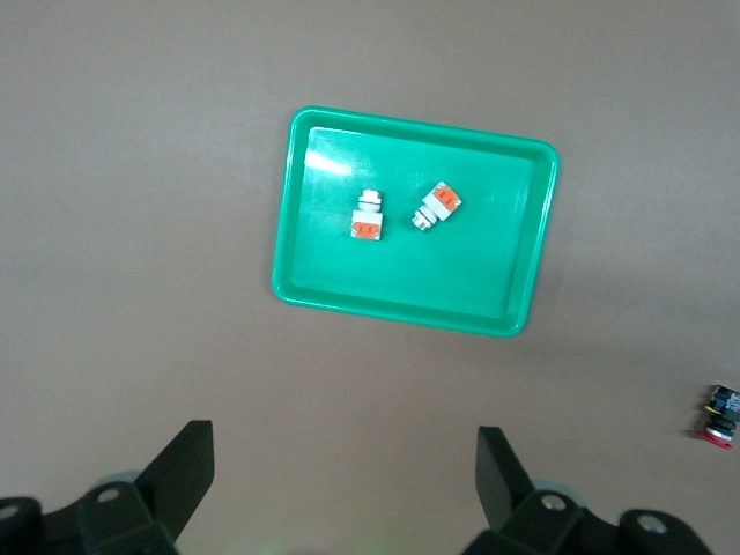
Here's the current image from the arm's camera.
Question: In the real world, how wide is the shallow green plastic tray?
1: 340 mm 2: 960 mm 3: 571 mm
Answer: 1

Question: Where along the depth axis is the shallow green plastic tray, counting from the camera?
1: 613 mm 2: 868 mm
Answer: 1

